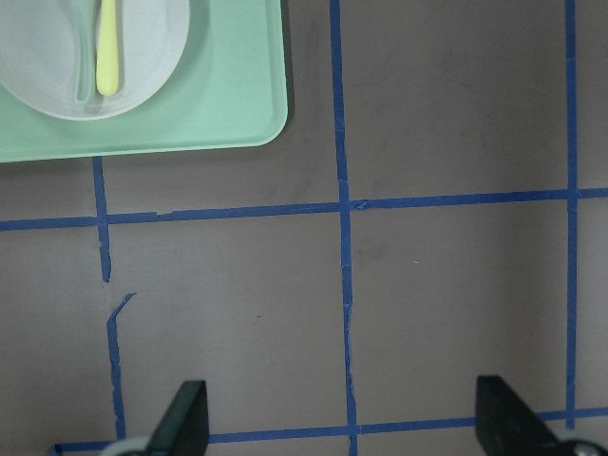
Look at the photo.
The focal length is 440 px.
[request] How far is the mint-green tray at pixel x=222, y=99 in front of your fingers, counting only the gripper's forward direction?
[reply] 11.4 in
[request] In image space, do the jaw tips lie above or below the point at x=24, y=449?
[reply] above
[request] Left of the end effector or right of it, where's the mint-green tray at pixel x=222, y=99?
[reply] left
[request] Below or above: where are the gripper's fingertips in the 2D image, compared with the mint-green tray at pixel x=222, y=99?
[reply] below
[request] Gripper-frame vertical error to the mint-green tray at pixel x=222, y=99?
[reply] 6.2 in up
